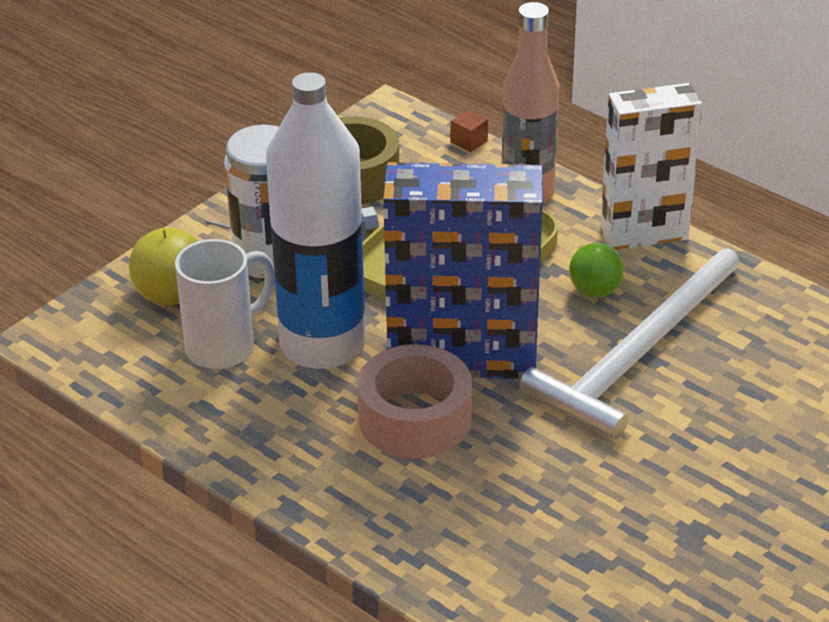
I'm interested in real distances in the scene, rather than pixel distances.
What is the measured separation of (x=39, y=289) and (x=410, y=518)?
188.0cm

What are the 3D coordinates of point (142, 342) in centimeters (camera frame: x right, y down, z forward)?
(-27.6, 3.2, 196.5)

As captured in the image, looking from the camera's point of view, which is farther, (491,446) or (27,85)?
(27,85)

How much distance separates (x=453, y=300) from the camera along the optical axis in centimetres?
185.6

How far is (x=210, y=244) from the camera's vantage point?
6.291 feet

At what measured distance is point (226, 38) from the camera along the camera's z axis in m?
4.162

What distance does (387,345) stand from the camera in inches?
74.66

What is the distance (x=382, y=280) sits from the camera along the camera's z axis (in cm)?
203.4

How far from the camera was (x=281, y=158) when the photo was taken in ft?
5.871

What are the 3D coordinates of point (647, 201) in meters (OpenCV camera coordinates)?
(0.246, -0.116, 2.040)

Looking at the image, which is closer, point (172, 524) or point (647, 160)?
point (647, 160)

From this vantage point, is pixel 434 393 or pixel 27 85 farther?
pixel 27 85

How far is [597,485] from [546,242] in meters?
0.346

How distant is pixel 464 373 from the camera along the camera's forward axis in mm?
1852

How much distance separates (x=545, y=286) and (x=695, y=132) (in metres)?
0.222

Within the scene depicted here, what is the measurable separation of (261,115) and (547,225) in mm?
1914

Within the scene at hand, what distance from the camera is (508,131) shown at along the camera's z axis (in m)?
2.088

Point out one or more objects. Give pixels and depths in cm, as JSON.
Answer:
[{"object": "mug", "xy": [218, 301], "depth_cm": 187.9}, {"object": "box", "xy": [465, 262], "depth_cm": 182.5}]
